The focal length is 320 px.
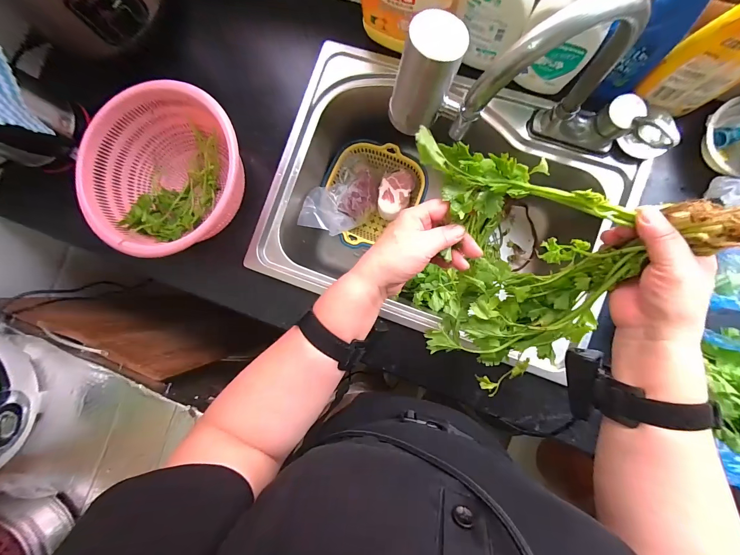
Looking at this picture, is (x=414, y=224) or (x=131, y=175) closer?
(x=414, y=224)

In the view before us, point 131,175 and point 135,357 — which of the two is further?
point 135,357

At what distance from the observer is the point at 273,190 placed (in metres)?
0.553

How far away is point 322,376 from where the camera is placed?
12.22 inches

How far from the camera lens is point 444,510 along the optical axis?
0.191 metres

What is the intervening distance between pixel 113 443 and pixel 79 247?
453 mm

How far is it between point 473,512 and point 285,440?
6.98 inches

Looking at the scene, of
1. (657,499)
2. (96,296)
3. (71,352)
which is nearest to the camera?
(657,499)

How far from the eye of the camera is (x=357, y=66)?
0.570m

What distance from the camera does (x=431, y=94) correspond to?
13.11 inches

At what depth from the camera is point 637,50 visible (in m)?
0.426

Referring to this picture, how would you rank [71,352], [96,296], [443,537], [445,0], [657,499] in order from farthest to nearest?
[96,296], [71,352], [445,0], [657,499], [443,537]

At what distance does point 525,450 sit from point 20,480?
4.321ft

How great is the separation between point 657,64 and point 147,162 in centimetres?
78.3

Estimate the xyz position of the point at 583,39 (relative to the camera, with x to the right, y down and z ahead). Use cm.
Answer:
(28.2, -31.5, 42.2)

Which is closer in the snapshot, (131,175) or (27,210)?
(131,175)

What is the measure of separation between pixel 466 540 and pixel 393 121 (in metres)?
0.388

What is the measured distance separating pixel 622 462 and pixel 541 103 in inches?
19.99

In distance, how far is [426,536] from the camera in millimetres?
178

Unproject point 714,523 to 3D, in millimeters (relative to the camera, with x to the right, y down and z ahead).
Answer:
(271, 193, 251)

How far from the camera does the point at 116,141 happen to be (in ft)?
1.564

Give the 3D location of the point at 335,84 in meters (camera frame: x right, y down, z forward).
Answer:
(-0.061, -0.341, 0.565)

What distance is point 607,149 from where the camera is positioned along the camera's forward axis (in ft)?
1.658
